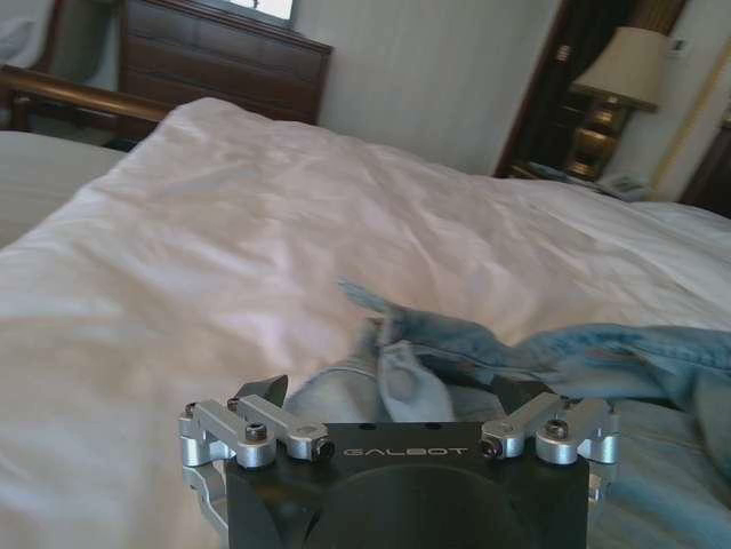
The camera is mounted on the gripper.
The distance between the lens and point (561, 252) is 91.3 centimeters.
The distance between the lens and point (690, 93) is 215.0 centimeters.
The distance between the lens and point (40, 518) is 20.2 centimeters.
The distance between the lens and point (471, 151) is 368.4 centimeters.
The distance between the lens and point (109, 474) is 23.3 centimeters.
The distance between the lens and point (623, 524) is 29.5 centimeters.
